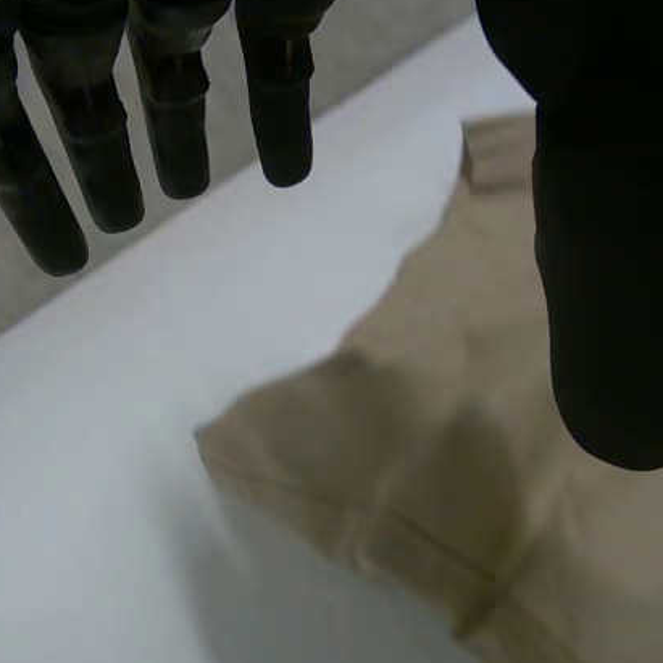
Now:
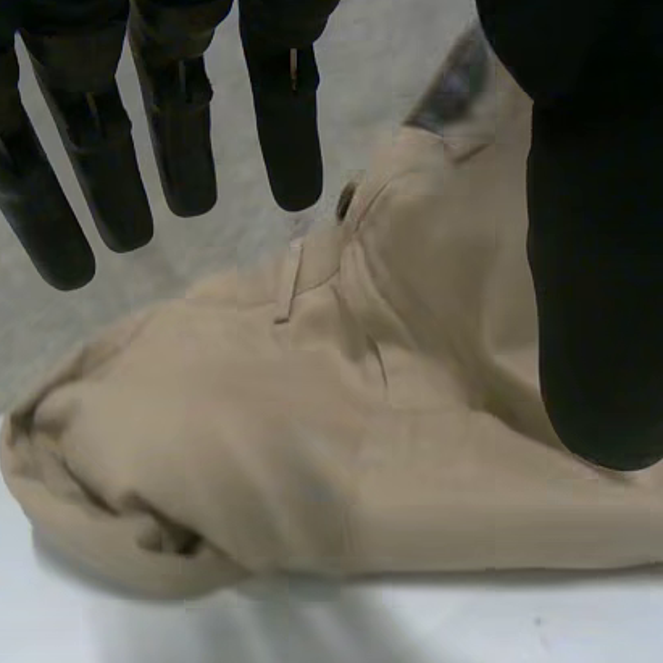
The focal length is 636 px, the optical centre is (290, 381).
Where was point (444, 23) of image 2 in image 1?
out of view
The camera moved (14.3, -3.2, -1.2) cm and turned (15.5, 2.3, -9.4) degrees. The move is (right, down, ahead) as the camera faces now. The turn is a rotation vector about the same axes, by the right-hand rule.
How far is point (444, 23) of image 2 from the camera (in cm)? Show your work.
Same point in image 1: out of view, so can't triangulate
Depth by eye ≈ 75.5 cm
